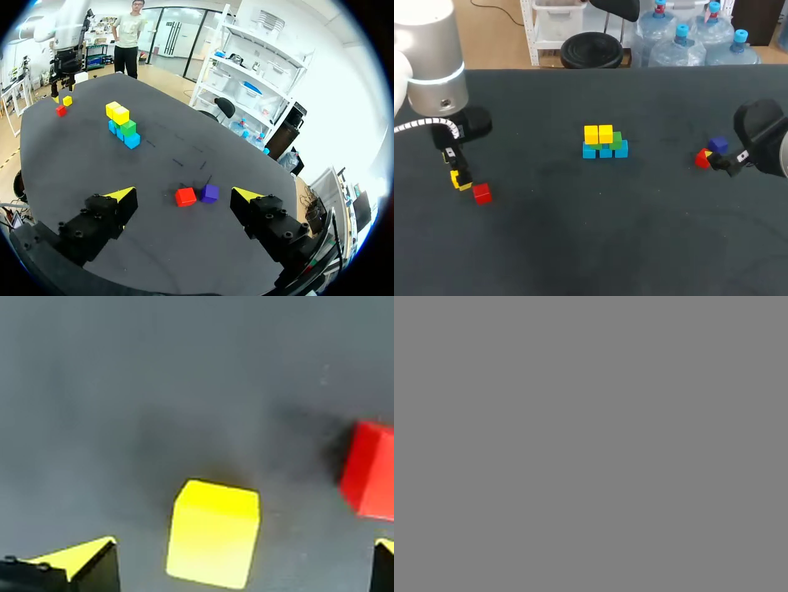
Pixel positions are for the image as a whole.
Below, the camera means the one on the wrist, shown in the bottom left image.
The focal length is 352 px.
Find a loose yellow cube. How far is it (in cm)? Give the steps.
Location: (212, 534)
Edges: (171, 526), (256, 543)
Apparent span = √((256 - 171)² + (543 - 526)²) = 87 px
Actual span ≈ 3.0 cm
Depth = focal length × actual span / apparent span = 352 × 3.0 / 87 = 12.1 cm
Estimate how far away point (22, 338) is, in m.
0.140
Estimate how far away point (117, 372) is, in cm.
14.1
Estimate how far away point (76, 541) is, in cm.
15.2
